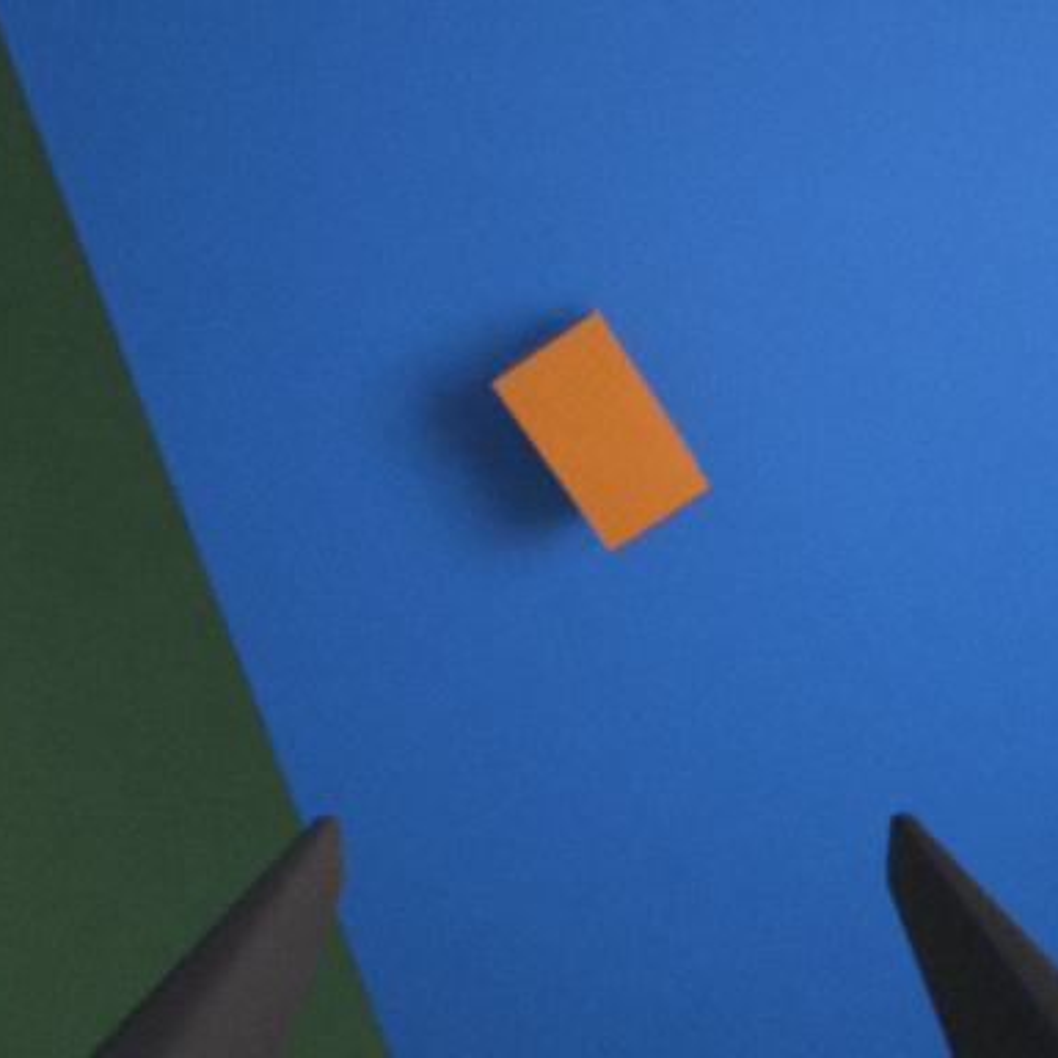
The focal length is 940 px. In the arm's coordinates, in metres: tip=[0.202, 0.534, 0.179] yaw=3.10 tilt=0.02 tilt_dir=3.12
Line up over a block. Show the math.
Block: at (599, 428)
Going straight down, the gripper lands at: (601, 465)
Error right in the image ≈ -0.002 m
Error up in the image ≈ 0.013 m
Image right, in the arm's axes = (cos(yaw), sin(yaw)) = (cos(3.10), sin(3.10)) = (-0.999, 0.042)
Image up, in the arm's axes = (-sin(yaw), cos(yaw)) = (-0.042, -0.999)
Move = error right · image right + error up · image up = -0.002 · (-0.999, 0.042) + 0.013 · (-0.042, -0.999) = (0.001, -0.013) m
New position = tip + move = (0.202, 0.534) + (0.001, -0.013) = (0.203, 0.521) m
Distance to move = √(0.001² + (-0.013)²) = 0.013 m
Already lined up (within 0.02 m)? 0.013 < 0.02, so yes
